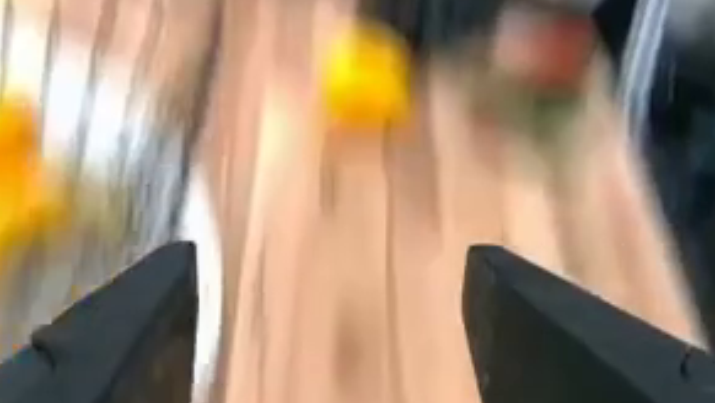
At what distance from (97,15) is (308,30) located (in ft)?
0.558

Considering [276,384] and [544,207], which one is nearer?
[276,384]

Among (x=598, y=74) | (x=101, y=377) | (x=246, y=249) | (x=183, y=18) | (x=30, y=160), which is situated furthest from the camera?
(x=598, y=74)

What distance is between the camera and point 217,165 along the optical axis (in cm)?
50.4

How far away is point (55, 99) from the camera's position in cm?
48.4

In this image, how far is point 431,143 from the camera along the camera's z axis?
0.599 meters

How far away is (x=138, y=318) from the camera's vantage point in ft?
0.257

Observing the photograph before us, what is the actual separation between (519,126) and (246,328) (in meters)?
0.316

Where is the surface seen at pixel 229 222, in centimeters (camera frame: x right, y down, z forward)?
(-7.8, 1.2, 47.8)

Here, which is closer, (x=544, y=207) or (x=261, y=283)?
(x=261, y=283)

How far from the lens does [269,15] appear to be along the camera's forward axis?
2.059 feet

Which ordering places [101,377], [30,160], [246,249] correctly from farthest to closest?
[246,249]
[30,160]
[101,377]

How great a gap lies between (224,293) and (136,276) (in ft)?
1.184

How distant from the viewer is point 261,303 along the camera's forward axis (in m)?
0.451

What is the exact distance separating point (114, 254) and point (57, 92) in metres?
0.130

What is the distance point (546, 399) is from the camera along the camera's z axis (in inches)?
3.39

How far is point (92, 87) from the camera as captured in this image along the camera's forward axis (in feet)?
1.650

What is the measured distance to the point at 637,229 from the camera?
2.035 feet

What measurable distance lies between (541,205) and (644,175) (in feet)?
0.423

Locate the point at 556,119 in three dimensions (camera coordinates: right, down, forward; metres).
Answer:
(0.163, -0.069, 0.679)

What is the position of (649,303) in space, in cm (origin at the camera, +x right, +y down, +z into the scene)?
(19.7, 6.8, 57.0)

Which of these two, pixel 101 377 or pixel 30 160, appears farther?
pixel 30 160

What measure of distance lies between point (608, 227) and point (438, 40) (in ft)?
0.686
